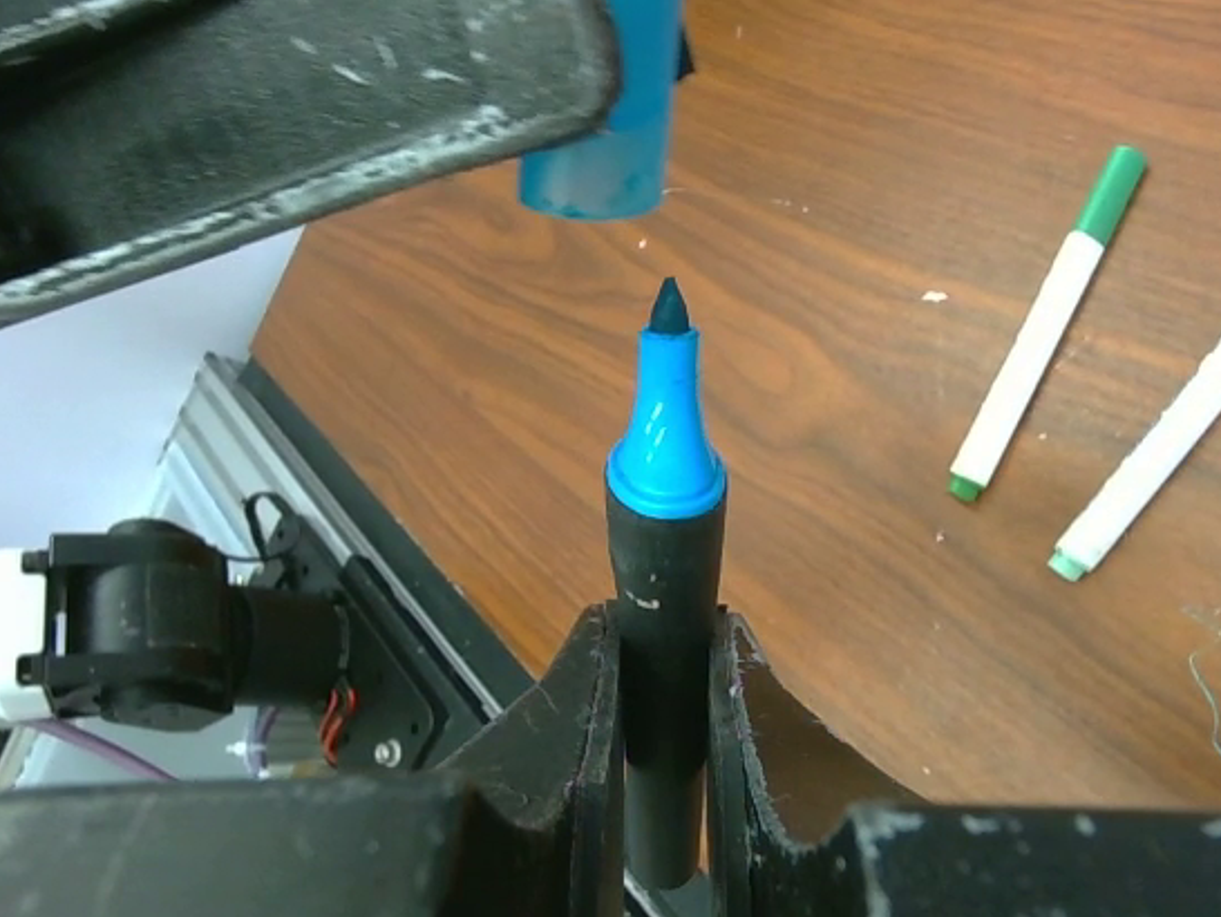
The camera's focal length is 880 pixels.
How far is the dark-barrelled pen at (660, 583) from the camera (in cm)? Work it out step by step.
True span: about 1.4 cm
Edges: (616, 583), (718, 583)
Span in pixels = 718 - 616 = 102 px
Depth = focal length * true span / span in pixels = 880 * 1.4 / 102 = 12.1 cm
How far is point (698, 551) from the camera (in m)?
0.12
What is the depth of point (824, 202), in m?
0.35
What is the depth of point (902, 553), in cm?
30.9
